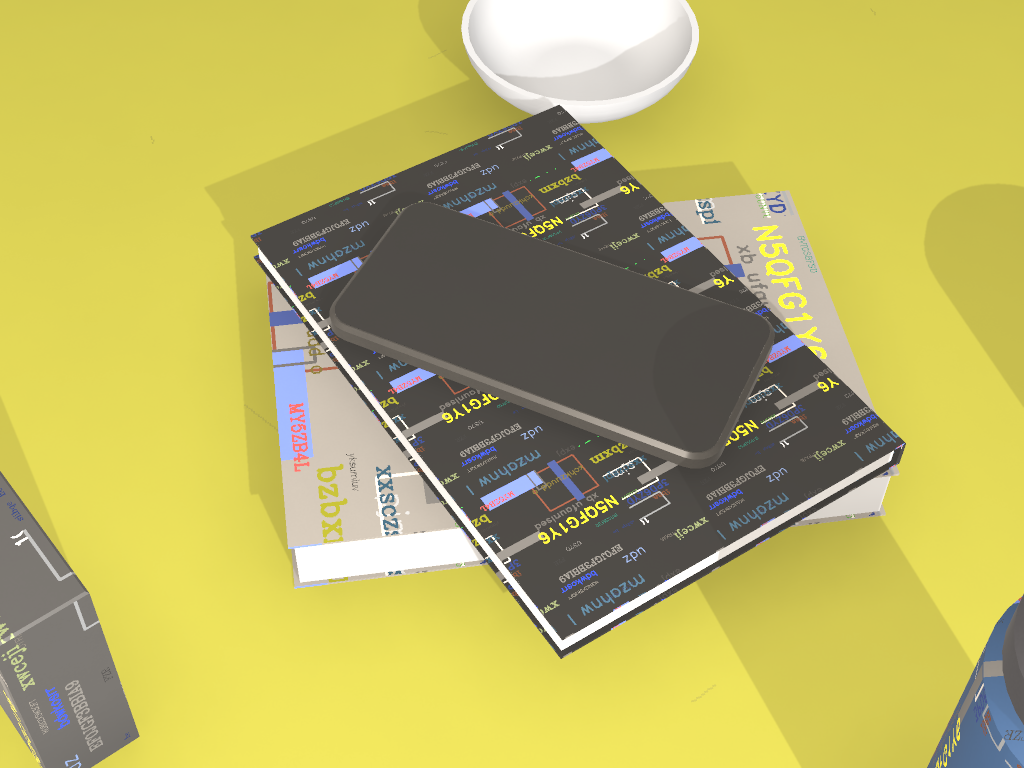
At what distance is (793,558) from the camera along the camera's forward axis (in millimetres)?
553

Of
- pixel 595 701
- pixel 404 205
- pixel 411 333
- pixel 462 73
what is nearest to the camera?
pixel 595 701

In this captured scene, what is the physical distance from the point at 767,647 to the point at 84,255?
0.315 m

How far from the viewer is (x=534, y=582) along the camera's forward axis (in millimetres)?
501

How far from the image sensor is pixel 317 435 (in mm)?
553

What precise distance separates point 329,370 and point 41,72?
0.807ft

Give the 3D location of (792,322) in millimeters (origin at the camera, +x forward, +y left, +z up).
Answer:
(590, -105, 23)

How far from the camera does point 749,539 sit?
1.719ft

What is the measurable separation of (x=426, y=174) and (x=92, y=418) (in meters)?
0.159

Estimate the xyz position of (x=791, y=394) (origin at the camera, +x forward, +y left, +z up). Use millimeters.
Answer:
(552, -98, -4)

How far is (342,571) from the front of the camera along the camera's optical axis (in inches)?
21.30

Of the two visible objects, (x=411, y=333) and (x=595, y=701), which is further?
(x=411, y=333)

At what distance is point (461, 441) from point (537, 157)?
0.146 metres

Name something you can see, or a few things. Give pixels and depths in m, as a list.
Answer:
- phone (557,332): 0.558 m

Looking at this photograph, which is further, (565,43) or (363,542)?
(565,43)

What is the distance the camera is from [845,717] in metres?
0.514

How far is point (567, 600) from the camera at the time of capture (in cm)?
49.7

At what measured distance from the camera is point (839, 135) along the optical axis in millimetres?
696
